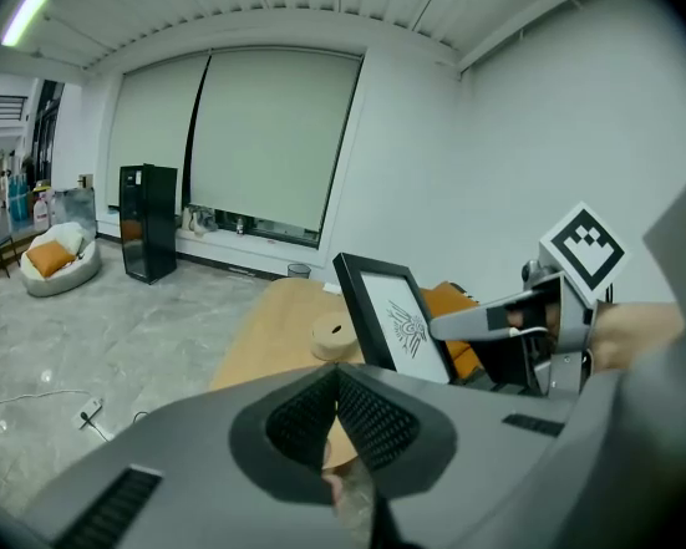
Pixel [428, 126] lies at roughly 1.39 m from the camera.
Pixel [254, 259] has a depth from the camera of 1.82 m.
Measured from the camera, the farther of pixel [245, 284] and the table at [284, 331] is pixel [245, 284].
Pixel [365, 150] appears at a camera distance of 1.49 m.
